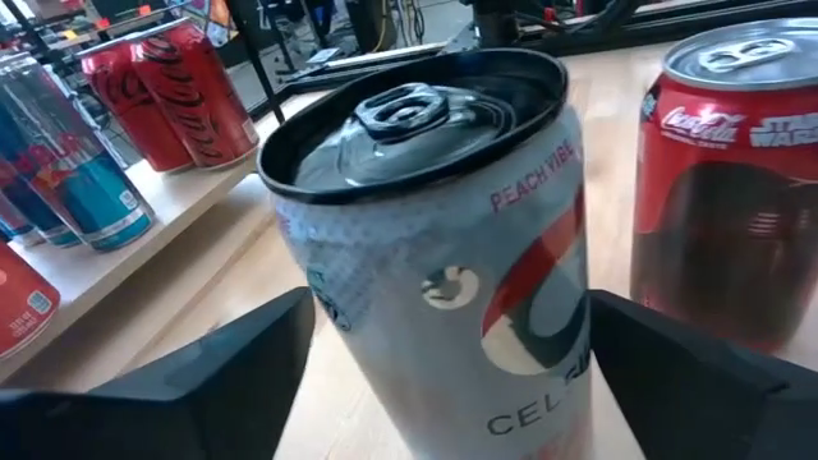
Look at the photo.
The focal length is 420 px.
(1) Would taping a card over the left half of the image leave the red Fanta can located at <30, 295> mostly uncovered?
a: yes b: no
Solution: b
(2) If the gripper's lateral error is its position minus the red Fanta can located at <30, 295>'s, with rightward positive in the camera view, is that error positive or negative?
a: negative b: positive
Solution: b
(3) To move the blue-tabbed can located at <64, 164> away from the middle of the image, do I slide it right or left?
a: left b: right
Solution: a
